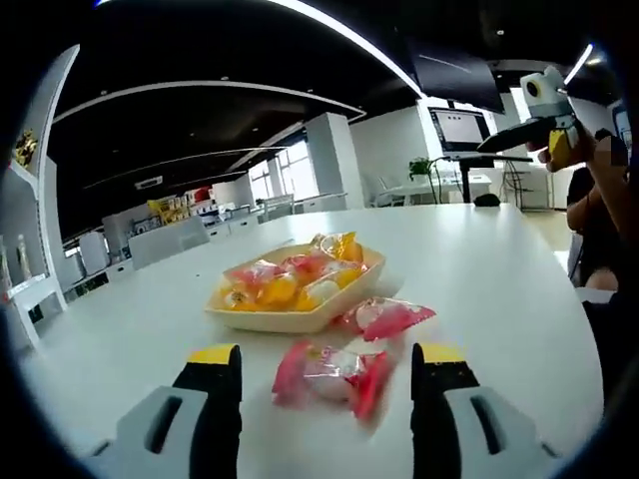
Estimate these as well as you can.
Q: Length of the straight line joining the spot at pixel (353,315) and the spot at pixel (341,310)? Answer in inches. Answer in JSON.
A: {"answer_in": 0.8}
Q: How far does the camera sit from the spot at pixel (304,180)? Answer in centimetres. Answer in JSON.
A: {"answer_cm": 501.0}
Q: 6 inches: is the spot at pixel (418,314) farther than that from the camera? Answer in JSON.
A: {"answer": false}
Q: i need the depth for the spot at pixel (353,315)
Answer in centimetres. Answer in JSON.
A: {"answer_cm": 15.1}
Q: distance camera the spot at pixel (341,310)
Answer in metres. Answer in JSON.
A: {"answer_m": 0.168}
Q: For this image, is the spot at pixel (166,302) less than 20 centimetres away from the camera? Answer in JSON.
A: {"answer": false}
